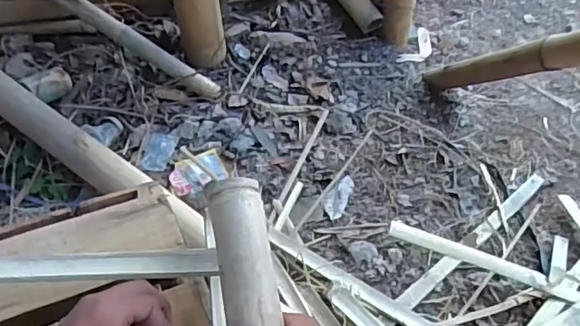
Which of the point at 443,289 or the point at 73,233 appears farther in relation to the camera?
the point at 443,289

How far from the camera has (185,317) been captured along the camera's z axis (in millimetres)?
533

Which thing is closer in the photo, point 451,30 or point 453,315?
point 453,315

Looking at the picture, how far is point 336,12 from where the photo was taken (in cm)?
143.6

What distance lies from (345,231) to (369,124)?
291mm

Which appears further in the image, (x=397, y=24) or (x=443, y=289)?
(x=397, y=24)

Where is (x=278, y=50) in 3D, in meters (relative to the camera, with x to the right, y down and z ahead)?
(-0.028, -0.266, 1.341)

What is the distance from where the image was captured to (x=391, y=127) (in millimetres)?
1222

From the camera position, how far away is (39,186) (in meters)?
1.032

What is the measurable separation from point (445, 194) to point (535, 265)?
20.7 centimetres

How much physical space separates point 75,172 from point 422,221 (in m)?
0.670

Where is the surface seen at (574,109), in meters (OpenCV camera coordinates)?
(0.655, -0.121, 1.301)

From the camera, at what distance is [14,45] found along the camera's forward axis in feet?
4.174

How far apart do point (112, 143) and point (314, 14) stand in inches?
25.16

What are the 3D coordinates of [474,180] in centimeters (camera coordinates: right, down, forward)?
(36.9, 3.6, 111.8)

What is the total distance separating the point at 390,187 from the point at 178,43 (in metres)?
0.604

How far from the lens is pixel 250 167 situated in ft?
3.712

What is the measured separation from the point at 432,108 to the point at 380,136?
157 millimetres

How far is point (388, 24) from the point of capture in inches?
53.82

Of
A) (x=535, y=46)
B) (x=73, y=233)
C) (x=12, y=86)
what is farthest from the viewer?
(x=12, y=86)

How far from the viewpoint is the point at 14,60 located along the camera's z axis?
1.251m

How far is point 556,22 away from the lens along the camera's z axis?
1.561m

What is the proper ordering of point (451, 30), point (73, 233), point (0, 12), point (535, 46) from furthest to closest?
1. point (451, 30)
2. point (0, 12)
3. point (535, 46)
4. point (73, 233)
